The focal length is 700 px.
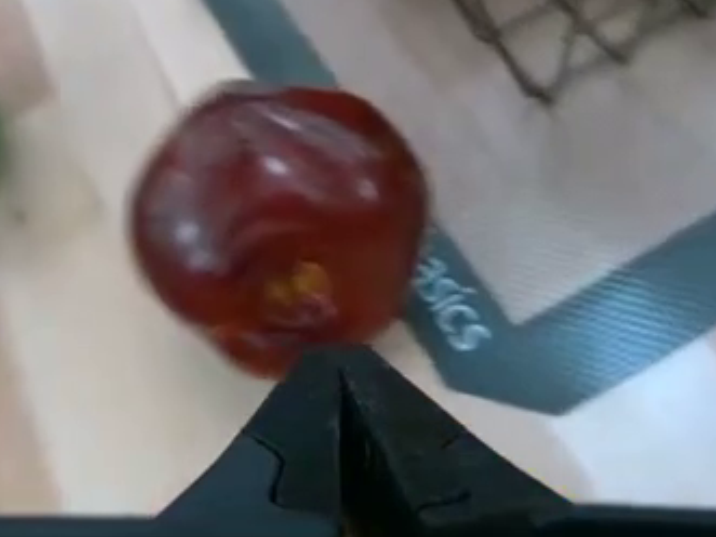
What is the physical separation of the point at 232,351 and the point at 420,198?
0.060 m

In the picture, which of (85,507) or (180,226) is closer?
(180,226)

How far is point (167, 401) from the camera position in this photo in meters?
0.212

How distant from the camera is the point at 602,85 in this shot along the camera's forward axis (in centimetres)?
22.3

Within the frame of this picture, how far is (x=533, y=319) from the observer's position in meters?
0.199

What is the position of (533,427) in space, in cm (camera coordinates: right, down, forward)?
(4.4, 4.1, 18.7)

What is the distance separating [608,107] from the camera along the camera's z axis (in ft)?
0.720

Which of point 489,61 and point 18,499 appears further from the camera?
point 489,61

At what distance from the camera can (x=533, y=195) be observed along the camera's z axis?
8.40 inches

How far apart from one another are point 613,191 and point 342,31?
11.1 cm

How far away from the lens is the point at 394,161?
0.167 meters

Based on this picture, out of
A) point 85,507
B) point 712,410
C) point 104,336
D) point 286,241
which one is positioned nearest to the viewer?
point 286,241

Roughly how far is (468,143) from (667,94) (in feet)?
0.188

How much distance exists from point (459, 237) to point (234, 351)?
0.079 m

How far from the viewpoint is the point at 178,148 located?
167 mm

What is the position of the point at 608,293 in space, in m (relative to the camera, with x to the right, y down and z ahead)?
(0.066, 0.007, 0.197)

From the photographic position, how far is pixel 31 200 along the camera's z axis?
0.259 metres
